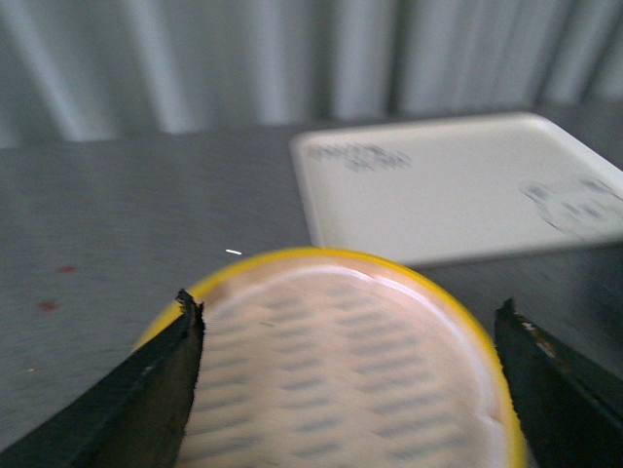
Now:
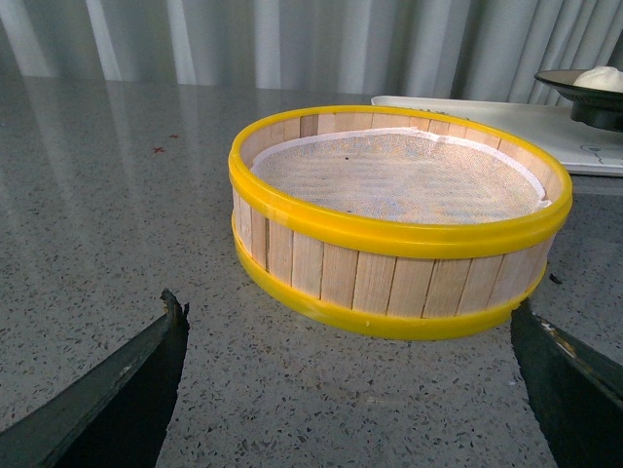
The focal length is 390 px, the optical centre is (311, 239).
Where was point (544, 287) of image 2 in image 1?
out of view
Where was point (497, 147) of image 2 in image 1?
[438, 308]
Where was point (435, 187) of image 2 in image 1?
[372, 371]
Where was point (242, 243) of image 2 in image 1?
out of view
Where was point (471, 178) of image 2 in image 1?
[412, 344]
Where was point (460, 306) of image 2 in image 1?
out of view
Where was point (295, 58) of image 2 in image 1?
[207, 101]
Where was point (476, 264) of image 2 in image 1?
out of view
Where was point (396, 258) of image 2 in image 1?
out of view
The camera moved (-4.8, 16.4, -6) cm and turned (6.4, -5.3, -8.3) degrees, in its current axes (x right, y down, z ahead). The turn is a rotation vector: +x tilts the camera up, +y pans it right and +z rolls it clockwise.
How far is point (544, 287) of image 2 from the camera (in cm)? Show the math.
Same point in image 1: out of view, so can't triangulate
Depth by eye ~ 25.2 cm
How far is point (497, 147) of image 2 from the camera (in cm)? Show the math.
Same point in image 1: (438, 308)
Lens distortion: small
With the camera's turn undone = (438, 308) rotated by (-6.4, 5.3, 8.3) degrees = (468, 379)
Shift in y = 379 - 147 = 232 px
Pixels from centre = 379 - 239 = 140 px
Depth = (focal length * move down - pixels from centre * move ahead) / shift = (390 * 16.4 - 140 * (-6)) / 232 = (6396 - (-840)) / 232 = 7236 / 232 = 31.2 cm
